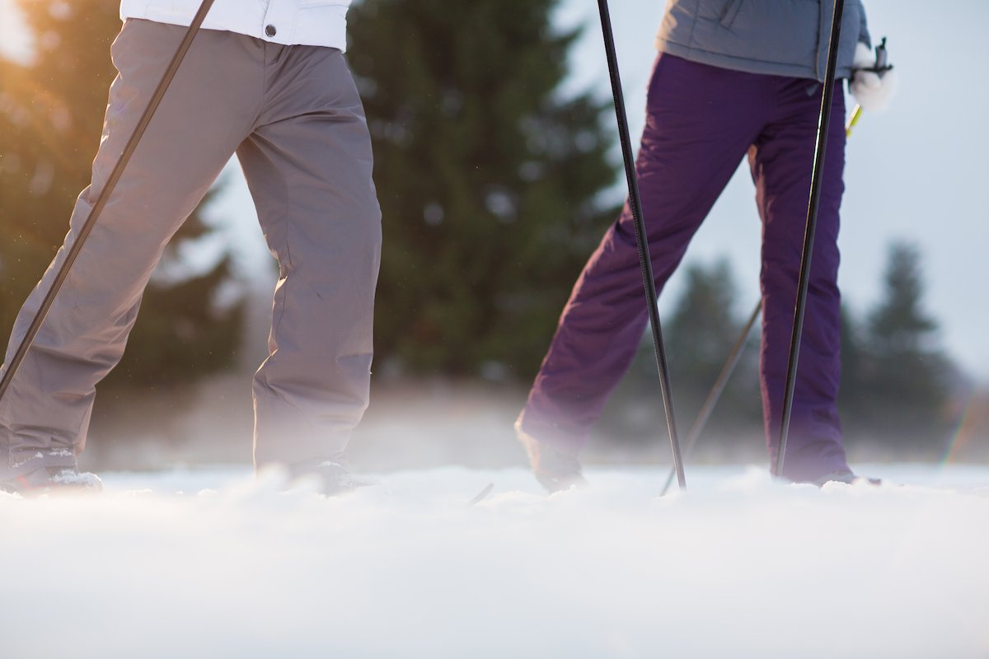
> From the camera, how far is the purple snow pants at (673,214) (centimetres)? Use a full sentence.
Relative to the camera, the purple snow pants at (673,214) sit at a depth of 294 centimetres.
> 24 centimetres of clearance, enough for the purple snow pants at (673,214)? Write 1 for yes and 0 for no.
0
> Depth of the white glove at (870,81) from the viewer (centimetres)? Answer in a sentence.
The camera's distance to the white glove at (870,81) comes out to 302 centimetres.
> How wide is the white glove at (870,81) where the fingers would close on it (centimetres)? Use a full sentence.
A grasp on the white glove at (870,81) requires a jaw opening of about 11 centimetres.
